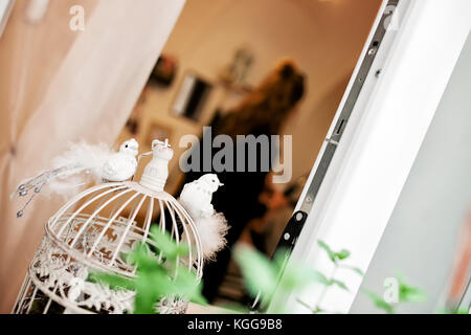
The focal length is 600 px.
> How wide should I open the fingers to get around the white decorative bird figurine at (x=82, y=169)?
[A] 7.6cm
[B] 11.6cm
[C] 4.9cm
C
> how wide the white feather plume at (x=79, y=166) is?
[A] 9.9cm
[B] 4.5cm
B
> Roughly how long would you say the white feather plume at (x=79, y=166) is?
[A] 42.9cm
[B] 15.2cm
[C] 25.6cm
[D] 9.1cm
D
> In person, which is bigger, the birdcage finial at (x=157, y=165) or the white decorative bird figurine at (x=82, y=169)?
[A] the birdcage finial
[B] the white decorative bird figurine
B
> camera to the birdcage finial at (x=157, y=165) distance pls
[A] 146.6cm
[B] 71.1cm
B
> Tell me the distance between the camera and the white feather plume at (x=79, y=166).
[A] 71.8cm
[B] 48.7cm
A
